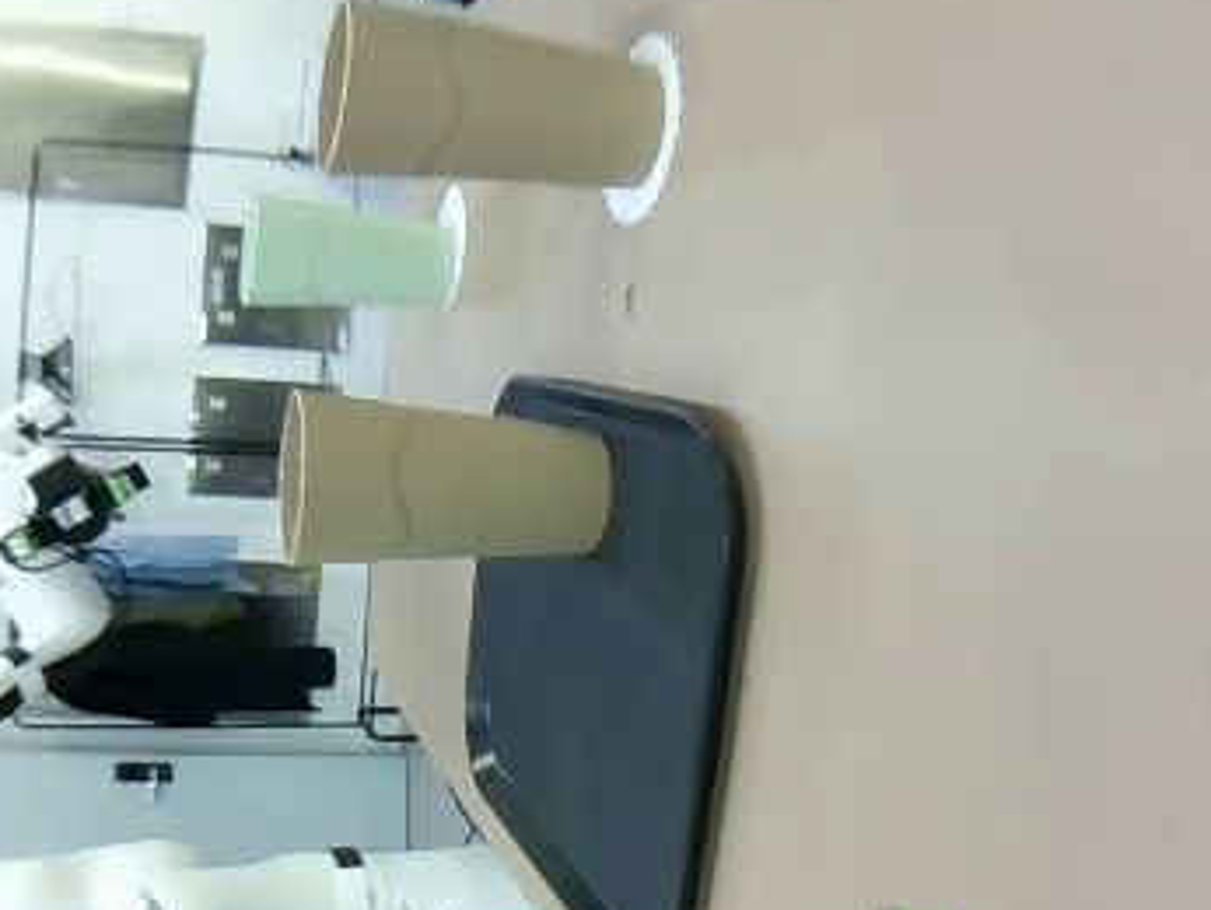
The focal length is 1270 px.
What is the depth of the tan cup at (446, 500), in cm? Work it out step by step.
True size: about 6.9 cm
Edges: (446, 411), (446, 554)
Size in the image = 554 - 411 = 143 px
Depth = focal length * true size / size in the image = 1270 * 6.9 / 143 = 61.3 cm
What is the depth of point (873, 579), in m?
0.413
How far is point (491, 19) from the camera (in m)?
0.867
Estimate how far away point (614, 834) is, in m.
0.609
